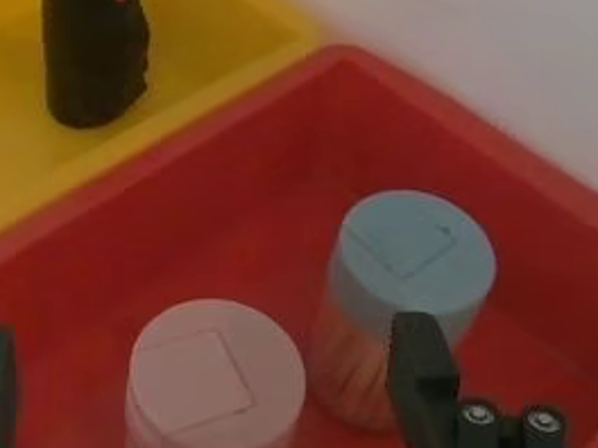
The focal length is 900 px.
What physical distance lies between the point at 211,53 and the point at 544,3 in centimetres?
16.7

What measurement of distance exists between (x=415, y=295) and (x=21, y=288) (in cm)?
12.9

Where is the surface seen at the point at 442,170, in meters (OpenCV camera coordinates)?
(0.054, -0.021, 0.353)

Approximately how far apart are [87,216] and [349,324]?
94 mm

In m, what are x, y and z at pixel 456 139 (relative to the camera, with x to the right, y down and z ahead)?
(0.057, -0.032, 0.339)

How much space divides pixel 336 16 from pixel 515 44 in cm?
8.9

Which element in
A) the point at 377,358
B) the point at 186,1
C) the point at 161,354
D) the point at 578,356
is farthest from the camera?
the point at 186,1

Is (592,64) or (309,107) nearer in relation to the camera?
(592,64)

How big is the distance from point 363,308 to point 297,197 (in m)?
0.122

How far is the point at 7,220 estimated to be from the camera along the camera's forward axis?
11.44 inches

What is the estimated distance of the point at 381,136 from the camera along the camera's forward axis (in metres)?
0.368

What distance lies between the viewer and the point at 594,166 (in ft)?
1.065

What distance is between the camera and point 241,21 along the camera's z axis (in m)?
0.393

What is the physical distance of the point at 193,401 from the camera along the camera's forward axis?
9.39 inches

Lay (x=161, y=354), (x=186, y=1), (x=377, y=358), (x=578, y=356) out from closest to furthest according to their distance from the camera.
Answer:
(x=161, y=354)
(x=377, y=358)
(x=578, y=356)
(x=186, y=1)

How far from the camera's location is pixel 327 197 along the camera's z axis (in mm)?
395

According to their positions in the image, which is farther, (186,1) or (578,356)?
(186,1)

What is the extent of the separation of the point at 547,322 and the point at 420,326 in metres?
0.188

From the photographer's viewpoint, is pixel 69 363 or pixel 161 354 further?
pixel 69 363

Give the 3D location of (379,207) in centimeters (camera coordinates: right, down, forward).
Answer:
(2.4, -0.6, 29.0)

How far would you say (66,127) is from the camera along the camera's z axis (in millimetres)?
405

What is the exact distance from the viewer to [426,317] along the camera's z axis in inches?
6.99

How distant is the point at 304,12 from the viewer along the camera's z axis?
395 millimetres
